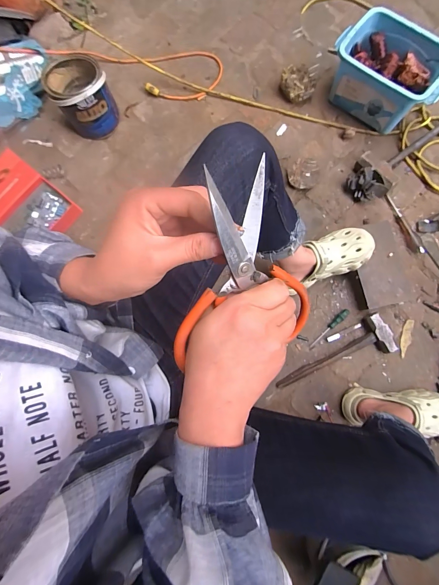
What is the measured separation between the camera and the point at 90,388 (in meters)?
0.301

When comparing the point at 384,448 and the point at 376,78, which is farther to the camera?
the point at 376,78

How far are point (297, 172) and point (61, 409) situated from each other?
2.629 feet

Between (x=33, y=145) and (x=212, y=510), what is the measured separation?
115.0 centimetres

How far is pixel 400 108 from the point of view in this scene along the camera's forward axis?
0.722 metres

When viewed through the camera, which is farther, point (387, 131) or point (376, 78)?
point (387, 131)

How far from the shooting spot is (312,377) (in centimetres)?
75.0

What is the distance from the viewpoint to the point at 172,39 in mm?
947

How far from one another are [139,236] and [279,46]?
1017 mm

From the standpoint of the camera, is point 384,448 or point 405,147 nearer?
point 384,448

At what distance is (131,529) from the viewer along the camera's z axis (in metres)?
0.291

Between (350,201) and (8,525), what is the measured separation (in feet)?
2.978

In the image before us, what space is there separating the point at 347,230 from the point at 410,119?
16.66 inches

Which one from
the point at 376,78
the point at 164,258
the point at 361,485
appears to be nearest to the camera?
the point at 164,258

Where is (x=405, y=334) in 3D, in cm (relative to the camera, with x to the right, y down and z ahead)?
(48.2, 10.9, 73.6)

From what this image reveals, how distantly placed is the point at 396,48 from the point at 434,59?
99 millimetres

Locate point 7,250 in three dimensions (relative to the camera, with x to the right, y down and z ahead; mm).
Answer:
(-186, -37, 249)

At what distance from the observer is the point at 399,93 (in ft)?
2.265

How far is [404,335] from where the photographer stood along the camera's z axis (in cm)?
73.6

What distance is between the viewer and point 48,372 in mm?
228

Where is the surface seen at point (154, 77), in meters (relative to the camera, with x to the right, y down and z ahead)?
(-0.211, -0.696, 0.920)

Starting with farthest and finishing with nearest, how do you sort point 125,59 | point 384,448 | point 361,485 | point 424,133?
point 125,59
point 424,133
point 384,448
point 361,485

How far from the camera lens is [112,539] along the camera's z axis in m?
0.265
